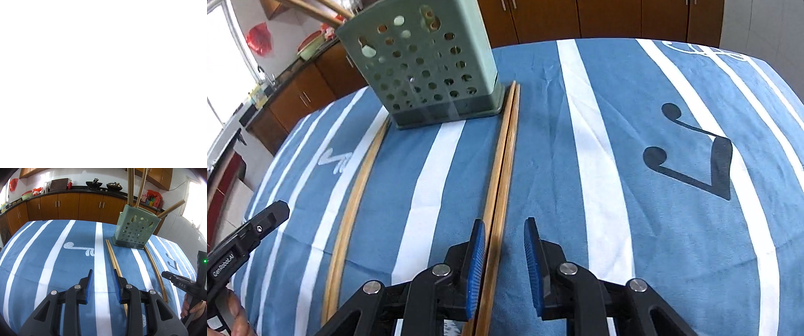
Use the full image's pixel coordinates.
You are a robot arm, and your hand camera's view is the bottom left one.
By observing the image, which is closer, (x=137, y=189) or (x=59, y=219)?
(x=59, y=219)

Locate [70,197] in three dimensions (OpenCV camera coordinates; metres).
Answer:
(-0.524, -0.884, 0.968)

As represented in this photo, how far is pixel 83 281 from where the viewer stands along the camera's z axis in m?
0.090

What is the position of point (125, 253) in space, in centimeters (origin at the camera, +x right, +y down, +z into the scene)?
(7.2, 0.3, 25.4)

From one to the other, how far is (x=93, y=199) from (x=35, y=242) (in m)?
1.191

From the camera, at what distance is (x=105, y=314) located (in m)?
0.120

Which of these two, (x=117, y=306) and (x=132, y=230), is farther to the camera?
(x=132, y=230)

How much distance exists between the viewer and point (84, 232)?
0.297m

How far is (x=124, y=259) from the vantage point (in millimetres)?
235

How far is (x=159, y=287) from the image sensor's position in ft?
0.586

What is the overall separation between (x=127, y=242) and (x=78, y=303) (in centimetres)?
24.7

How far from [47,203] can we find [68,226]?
4.124ft

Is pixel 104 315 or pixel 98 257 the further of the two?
pixel 98 257

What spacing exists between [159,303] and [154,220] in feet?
0.781

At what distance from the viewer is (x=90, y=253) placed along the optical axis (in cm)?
22.5

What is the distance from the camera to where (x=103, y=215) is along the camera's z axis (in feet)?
4.261

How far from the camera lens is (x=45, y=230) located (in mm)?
263
